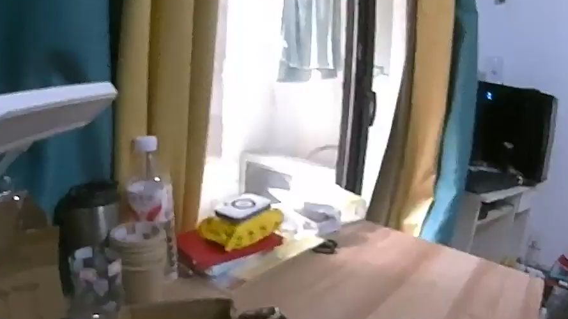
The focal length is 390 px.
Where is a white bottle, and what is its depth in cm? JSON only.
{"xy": [150, 191], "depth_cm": 54.6}
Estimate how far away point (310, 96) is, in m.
2.10
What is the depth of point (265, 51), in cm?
208.9
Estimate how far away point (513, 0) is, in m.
1.53
